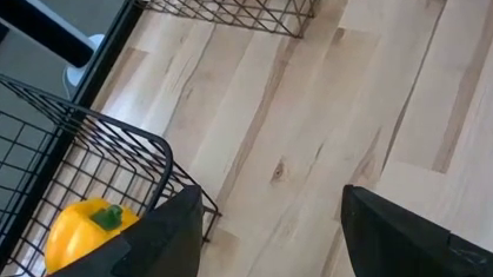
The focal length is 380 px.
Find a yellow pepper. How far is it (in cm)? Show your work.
Location: (92, 219)
Edge pixels: (45, 251), (117, 205)
Apparent size = sqrt((117 - 45)^2 + (251 - 205)^2) = 85 px
Physical size ≈ 7.3 cm
Depth = focal length * physical size / apparent size = 380 * 7.3 / 85 = 32.6 cm
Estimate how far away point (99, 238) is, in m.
0.327
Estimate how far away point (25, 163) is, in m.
1.812
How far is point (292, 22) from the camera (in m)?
0.399
